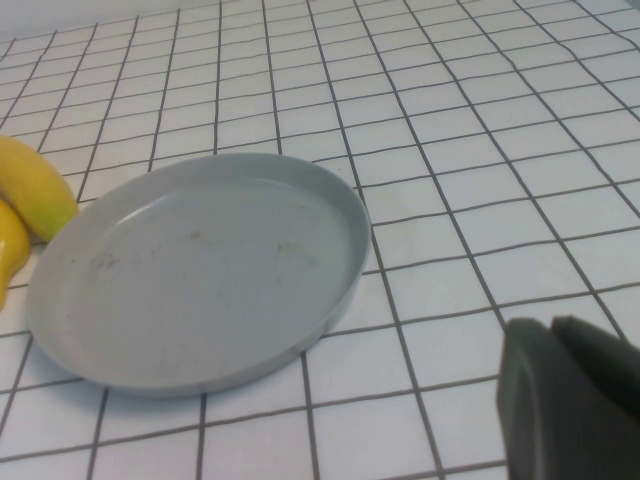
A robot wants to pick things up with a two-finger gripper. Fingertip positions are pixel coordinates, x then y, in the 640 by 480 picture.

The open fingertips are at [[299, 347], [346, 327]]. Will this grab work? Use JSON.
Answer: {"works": false, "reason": "too_narrow"}

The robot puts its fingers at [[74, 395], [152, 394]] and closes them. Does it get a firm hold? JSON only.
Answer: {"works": false, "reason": "too_narrow"}

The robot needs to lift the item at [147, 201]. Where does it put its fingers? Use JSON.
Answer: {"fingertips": [[307, 286], [394, 306]]}

